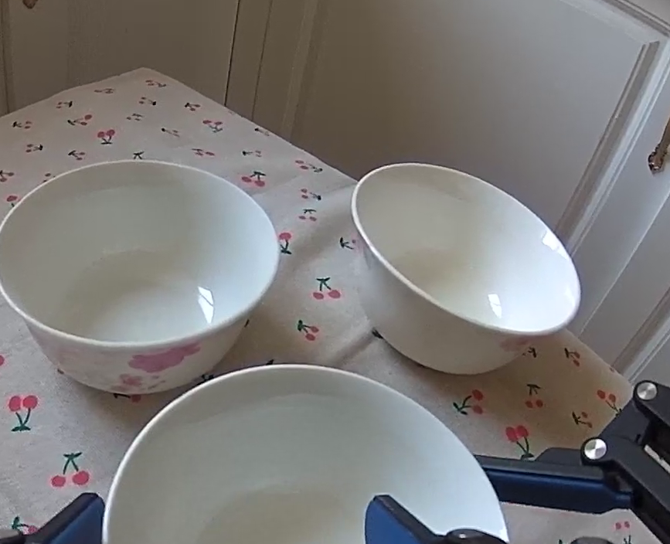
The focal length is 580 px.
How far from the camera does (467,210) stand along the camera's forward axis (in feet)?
0.979

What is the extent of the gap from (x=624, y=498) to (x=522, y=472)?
34 mm

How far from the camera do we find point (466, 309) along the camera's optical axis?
0.300 metres

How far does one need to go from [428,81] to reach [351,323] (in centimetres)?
52.7

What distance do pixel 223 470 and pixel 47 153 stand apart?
0.263 metres

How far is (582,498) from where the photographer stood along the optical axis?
0.153 m

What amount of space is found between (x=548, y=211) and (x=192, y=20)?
545mm

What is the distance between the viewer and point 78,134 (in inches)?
13.78

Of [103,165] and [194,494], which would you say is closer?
[194,494]

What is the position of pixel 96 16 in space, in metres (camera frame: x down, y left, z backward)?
(-0.329, 0.277, -0.624)

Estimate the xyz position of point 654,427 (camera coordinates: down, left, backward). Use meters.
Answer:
(0.043, -0.103, -0.158)

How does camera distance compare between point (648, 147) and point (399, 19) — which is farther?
point (399, 19)

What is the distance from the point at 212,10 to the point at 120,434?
0.740m

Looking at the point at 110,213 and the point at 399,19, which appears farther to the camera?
the point at 399,19

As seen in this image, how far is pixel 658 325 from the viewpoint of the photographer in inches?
24.80

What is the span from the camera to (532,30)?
23.62 inches

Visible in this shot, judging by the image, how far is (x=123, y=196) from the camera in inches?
9.65

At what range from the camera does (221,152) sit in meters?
0.367

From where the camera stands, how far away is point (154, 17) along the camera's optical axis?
27.68 inches

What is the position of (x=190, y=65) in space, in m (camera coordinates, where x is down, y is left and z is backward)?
(-0.317, 0.204, -0.812)

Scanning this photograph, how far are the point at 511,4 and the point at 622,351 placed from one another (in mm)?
440

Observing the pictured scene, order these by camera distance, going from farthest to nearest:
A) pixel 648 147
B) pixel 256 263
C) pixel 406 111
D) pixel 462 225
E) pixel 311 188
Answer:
pixel 406 111
pixel 648 147
pixel 311 188
pixel 462 225
pixel 256 263

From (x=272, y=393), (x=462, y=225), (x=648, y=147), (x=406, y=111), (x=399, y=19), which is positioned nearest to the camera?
(x=272, y=393)
